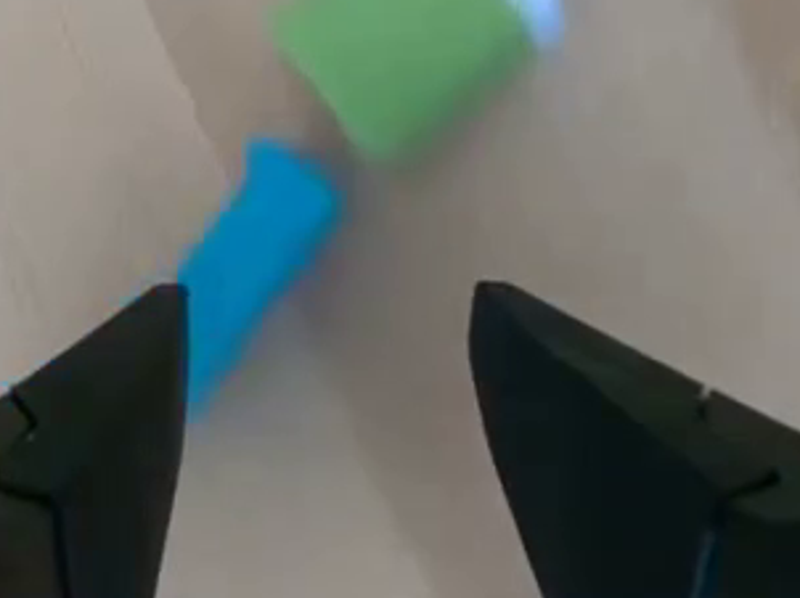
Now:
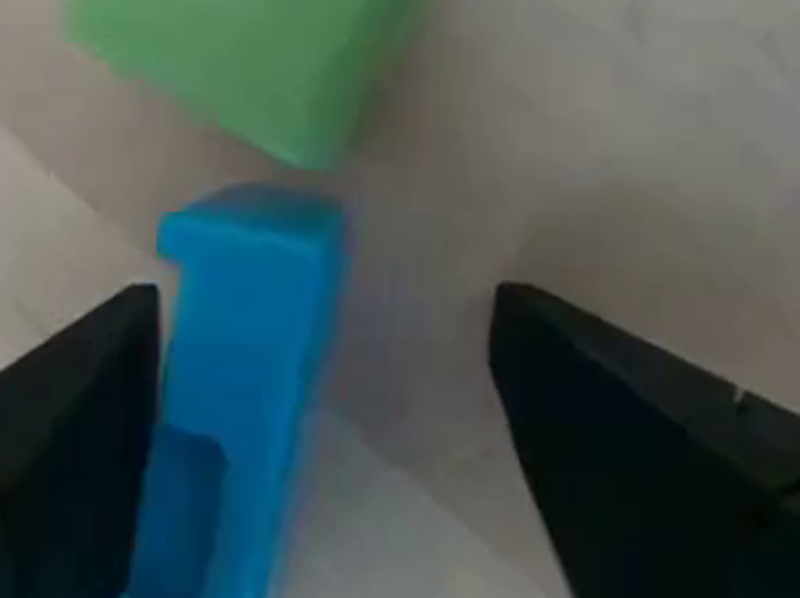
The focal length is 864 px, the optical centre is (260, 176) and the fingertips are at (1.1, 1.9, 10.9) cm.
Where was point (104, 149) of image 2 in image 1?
[225, 83]
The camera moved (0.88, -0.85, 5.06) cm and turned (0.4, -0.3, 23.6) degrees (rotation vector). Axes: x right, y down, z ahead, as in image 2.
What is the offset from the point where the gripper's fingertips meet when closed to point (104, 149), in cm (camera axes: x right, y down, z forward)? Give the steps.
In image 1: (225, 83)
Lens distortion: small
With the camera's turn undone = (225, 83) rotated by (-0.4, 0.3, -23.6) degrees = (196, 110)
Disparity in x = 196 - 104 = 92 px
Pixels from centre = 196 - 260 = -64 px
Depth = (focal length · move right - pixels from centre · move ahead) / disparity = (864 · 0.88 - (-64) · 5.06) / 92 = (760.32 - (-323.84)) / 92 = 1084.16 / 92 = 11.8 cm
Right of the camera = (x - centre x) · depth / focal length = (104 - 260) · 11.8 / 864 = -2.1 cm
Down from the camera = (y - centre y) · depth / focal length = (149 - 176) · 11.8 / 864 = -0.4 cm
Offset = (right, down, depth) - fingertips = (-2.1, -0.4, 11.8) - (1.1, 1.9, 10.9) = (-3.2, -2.3, 0.9) cm
Would closing now pinch that exact spot? no
